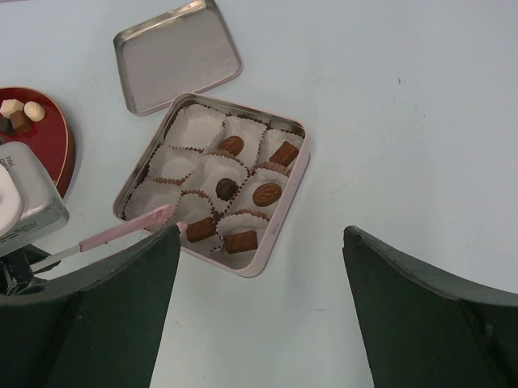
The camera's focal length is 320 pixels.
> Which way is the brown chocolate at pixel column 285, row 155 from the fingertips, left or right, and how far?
Just about 2.8 cm to the right.
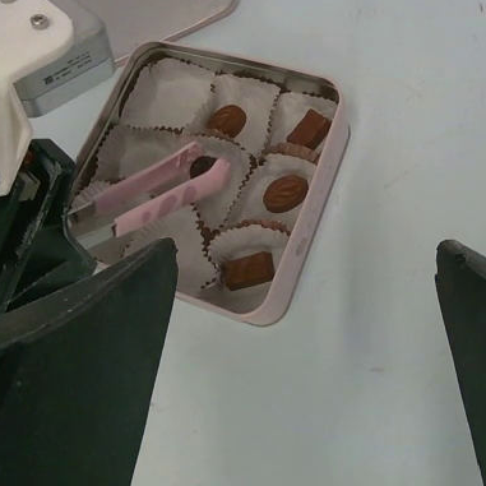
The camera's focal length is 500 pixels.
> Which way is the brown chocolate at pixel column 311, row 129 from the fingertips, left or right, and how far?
Just about 0.4 cm to the right.
